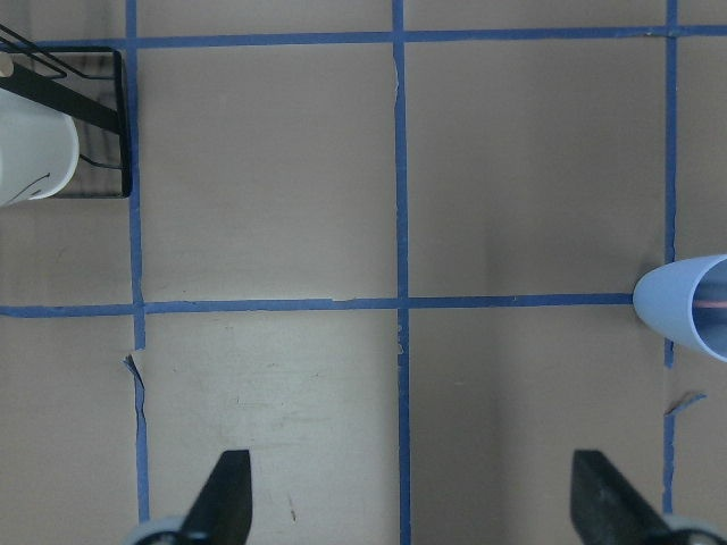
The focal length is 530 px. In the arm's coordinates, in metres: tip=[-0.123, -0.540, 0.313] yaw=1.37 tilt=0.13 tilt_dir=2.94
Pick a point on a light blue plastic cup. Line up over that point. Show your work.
Light blue plastic cup: at (667, 292)
Spot straight below the gripper: (384, 343)
Gap right in the picture ≈ 0.219 m
Gap up in the picture ≈ 0.043 m
Picture right, in the arm's axes = (cos(yaw), sin(yaw)) = (cos(1.37), sin(1.37)) = (0.199, 0.980)
Picture up, in the arm's axes = (-sin(yaw), cos(yaw)) = (-0.980, 0.199)
Move = gap right × picture right + gap up × picture up = 0.219 × (0.199, 0.980) + 0.043 × (-0.980, 0.199) = (0.001, 0.223) m
Goal = tip + move = (-0.123, -0.540) + (0.001, 0.223) = (-0.122, -0.317) m
Length of the move = √(0.001² + 0.223²) = 0.223 m
Lined up before moving (within 0.02 m)? 0.223 ≥ 0.02, so no
